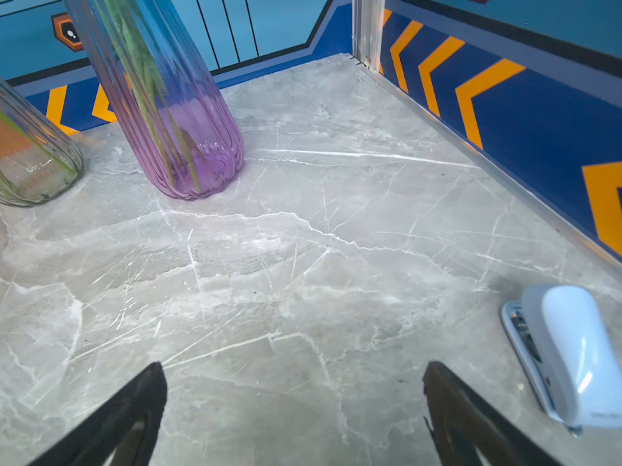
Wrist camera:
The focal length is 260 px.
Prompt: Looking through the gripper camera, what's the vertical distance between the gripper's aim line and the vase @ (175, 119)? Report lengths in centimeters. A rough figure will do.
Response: up: 6 cm

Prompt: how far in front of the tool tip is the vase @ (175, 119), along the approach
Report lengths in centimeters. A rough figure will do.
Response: 19 cm

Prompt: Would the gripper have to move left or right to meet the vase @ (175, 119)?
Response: left

